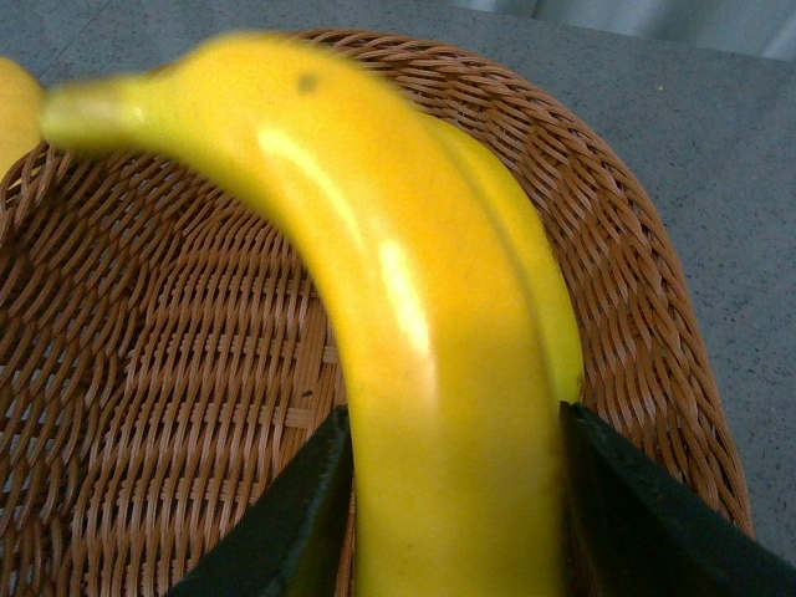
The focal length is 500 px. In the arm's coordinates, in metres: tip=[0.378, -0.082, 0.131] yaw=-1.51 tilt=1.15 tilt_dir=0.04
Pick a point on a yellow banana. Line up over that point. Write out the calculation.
Yellow banana: at (423, 322)
Where the gripper would land: (438, 415)
Error right in the image ≈ -0.006 m
Error up in the image ≈ 0.005 m
Image right, in the arm's axes = (cos(yaw), sin(yaw)) = (cos(-1.51), sin(-1.51)) = (0.061, -0.998)
Image up, in the arm's axes = (-sin(yaw), cos(yaw)) = (0.998, 0.061)
Move = error right × image right + error up × image up = -0.006 × (0.061, -0.998) + 0.005 × (0.998, 0.061) = (0.005, 0.006) m
Target = tip + move = (0.378, -0.082) + (0.005, 0.006) = (0.383, -0.076) m
Distance to move = √(0.005² + 0.006²) = 0.008 m
Lined up before the move (within 0.02 m)? 0.008 < 0.02, so yes
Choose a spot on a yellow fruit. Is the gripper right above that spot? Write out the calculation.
Yellow fruit: at (14, 105)
Where the gripper would land: (438, 415)
Error right in the image ≈ -0.199 m
Error up in the image ≈ 0.180 m
Image right, in the arm's axes = (cos(yaw), sin(yaw)) = (cos(-1.51), sin(-1.51)) = (0.061, -0.998)
Image up, in the arm's axes = (-sin(yaw), cos(yaw)) = (0.998, 0.061)
Move = error right × image right + error up × image up = -0.199 × (0.061, -0.998) + 0.180 × (0.998, 0.061) = (0.168, 0.210) m
Target = tip + move = (0.378, -0.082) + (0.168, 0.210) = (0.546, 0.128) m
Distance to move = √(0.168² + 0.210²) = 0.269 m
Lined up (within 0.02 m)? 0.269 ≥ 0.02, so no
